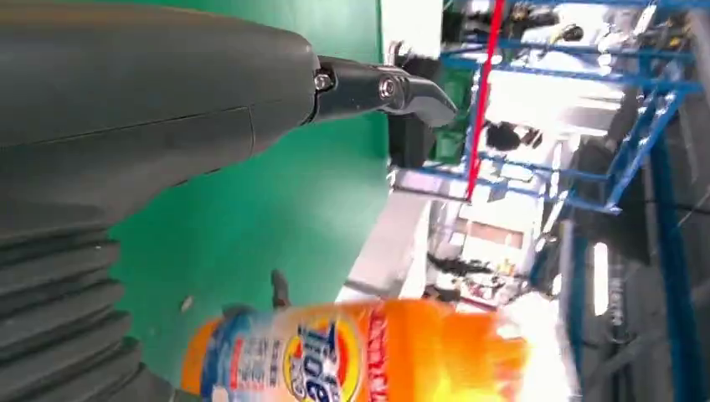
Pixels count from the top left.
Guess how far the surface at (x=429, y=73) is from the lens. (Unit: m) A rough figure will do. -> 0.90 m
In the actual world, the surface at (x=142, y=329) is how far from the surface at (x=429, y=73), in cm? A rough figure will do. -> 81 cm
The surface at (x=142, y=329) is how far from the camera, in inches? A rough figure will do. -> 15 in
